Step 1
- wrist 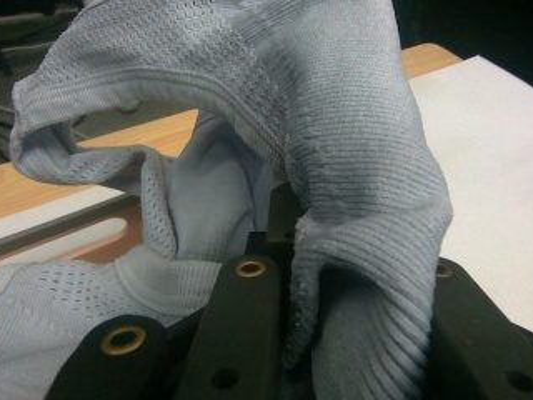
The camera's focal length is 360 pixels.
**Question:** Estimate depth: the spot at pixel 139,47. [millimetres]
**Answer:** about 109 millimetres

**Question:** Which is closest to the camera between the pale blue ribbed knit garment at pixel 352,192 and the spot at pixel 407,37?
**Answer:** the pale blue ribbed knit garment at pixel 352,192

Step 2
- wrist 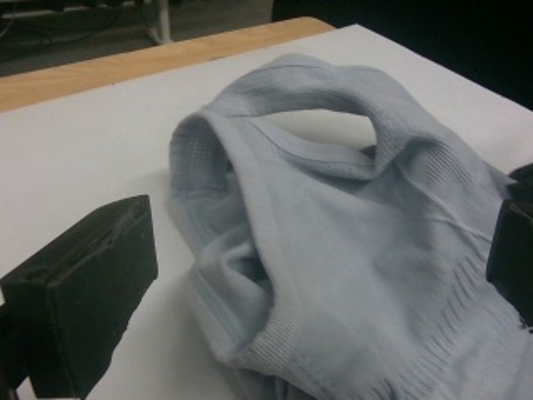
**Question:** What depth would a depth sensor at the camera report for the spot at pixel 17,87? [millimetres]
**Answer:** about 381 millimetres

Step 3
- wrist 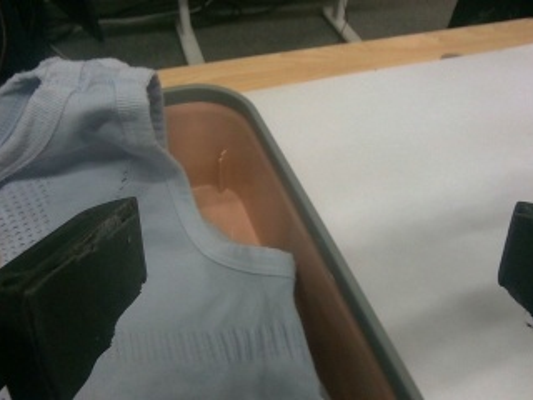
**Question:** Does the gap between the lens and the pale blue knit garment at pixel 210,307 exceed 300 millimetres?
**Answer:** no

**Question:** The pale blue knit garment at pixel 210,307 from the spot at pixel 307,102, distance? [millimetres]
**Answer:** about 255 millimetres

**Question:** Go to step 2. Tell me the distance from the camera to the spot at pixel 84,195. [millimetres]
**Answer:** about 266 millimetres

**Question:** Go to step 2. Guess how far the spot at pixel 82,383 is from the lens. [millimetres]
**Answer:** about 63 millimetres

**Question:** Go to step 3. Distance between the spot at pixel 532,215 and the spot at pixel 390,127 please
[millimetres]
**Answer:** about 303 millimetres

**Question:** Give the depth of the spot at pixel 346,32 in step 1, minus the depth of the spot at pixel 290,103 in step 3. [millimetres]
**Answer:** -285 millimetres

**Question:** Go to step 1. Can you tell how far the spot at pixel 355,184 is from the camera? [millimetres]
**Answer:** about 73 millimetres

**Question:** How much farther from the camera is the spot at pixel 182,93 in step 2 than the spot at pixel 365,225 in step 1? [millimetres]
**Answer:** 303 millimetres

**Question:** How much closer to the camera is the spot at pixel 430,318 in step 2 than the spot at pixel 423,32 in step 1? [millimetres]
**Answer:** 1187 millimetres

